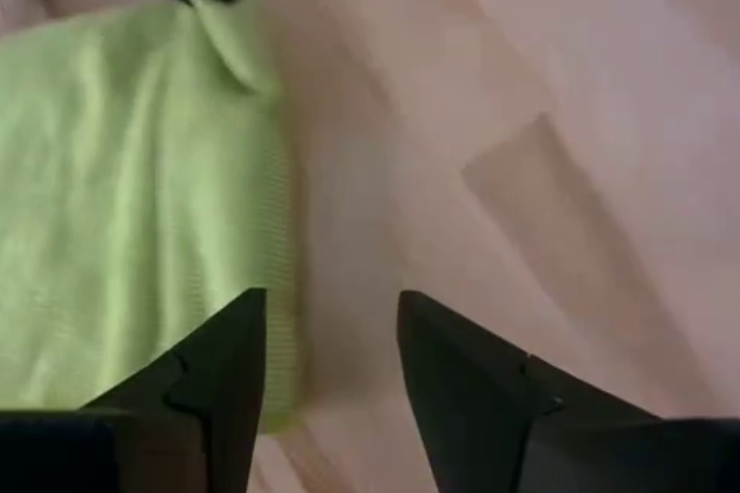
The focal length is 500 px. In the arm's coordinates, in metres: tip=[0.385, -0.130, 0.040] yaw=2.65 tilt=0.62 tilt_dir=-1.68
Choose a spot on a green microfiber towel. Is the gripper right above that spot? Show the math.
Green microfiber towel: at (59, 194)
Spot straight below the gripper: (372, 323)
Gap right in the image: about -0.117 m
Gap up in the image: about 0.049 m
Image right, in the arm's axes = (cos(yaw), sin(yaw)) = (cos(2.65), sin(2.65)) = (-0.882, 0.472)
Image up, in the arm's axes = (-sin(yaw), cos(yaw)) = (-0.472, -0.882)
Move = gap right * image right + gap up * image up = -0.117 * (-0.882, 0.472) + 0.049 * (-0.472, -0.882) = (0.080, -0.098) m
Target = tip + move = (0.385, -0.130) + (0.080, -0.098) = (0.465, -0.228) m
Length of the move = sqrt(0.080^2 + (-0.098)^2) = 0.127 m
Lined up (within 0.02 m)? 0.127 >= 0.02, so no
